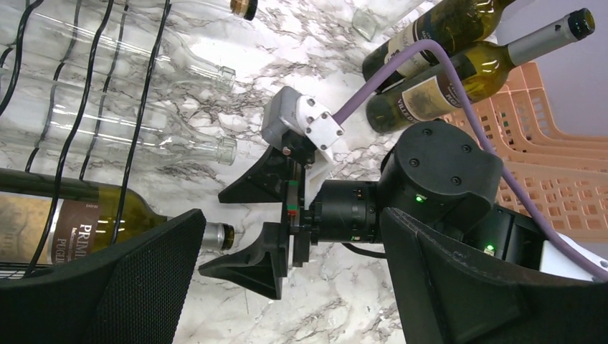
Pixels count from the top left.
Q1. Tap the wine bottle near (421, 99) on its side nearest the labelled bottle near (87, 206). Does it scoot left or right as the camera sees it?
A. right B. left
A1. A

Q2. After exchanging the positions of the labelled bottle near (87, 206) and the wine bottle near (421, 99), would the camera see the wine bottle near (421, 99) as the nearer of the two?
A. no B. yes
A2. B

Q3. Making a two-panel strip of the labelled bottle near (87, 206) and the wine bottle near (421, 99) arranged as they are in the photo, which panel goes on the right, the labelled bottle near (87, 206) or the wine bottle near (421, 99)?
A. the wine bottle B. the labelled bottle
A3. A

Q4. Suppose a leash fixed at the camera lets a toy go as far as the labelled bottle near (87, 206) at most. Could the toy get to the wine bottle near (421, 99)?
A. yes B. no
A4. B

